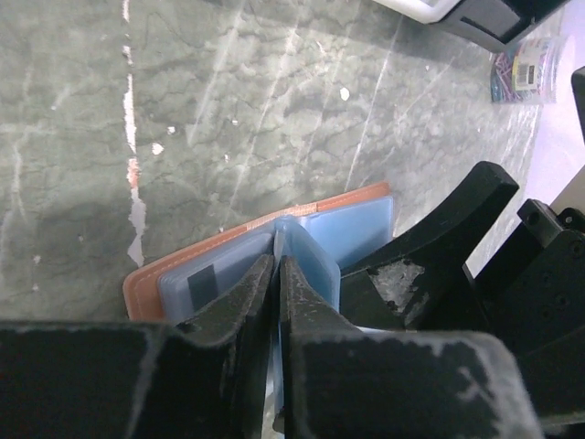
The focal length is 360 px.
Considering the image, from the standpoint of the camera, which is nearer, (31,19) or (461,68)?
(31,19)

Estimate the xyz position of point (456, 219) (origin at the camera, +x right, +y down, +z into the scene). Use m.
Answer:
(0.074, -0.001, 0.159)

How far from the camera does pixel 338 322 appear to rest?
8.1 centimetres

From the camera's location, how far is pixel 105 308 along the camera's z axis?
0.13 metres

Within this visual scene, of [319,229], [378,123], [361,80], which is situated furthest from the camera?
[378,123]

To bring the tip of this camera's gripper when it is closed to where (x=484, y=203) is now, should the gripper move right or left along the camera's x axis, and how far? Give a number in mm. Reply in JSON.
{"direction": "right", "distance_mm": 81}

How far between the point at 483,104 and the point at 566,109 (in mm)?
318

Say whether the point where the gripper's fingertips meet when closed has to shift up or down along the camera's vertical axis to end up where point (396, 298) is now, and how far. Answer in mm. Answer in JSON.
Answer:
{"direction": "down", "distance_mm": 20}

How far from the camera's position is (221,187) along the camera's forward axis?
0.501 feet

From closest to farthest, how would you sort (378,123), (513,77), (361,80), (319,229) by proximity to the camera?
1. (319,229)
2. (361,80)
3. (378,123)
4. (513,77)

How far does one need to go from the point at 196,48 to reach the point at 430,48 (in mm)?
189

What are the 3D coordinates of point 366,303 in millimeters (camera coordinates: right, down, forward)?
(38, 41, 182)

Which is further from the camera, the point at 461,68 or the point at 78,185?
the point at 461,68

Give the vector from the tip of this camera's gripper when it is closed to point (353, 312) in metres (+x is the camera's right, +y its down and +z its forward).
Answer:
(0.031, 0.028, 0.036)

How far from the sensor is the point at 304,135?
18.1 centimetres

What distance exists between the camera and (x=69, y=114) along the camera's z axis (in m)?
0.11

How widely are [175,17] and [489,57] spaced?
31.8 cm

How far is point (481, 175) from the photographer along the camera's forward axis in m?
0.16

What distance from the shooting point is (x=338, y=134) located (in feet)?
0.66

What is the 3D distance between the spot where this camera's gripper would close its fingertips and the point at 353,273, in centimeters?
3.8

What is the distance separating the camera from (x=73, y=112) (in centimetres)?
10.8

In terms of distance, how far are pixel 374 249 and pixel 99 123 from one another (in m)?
0.15

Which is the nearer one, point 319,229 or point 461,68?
point 319,229

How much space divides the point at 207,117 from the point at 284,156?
0.05 meters

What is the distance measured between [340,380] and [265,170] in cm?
14.3

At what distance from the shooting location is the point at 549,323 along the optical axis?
4.88 inches

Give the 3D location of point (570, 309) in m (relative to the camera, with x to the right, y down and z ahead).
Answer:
(0.093, 0.029, 0.118)
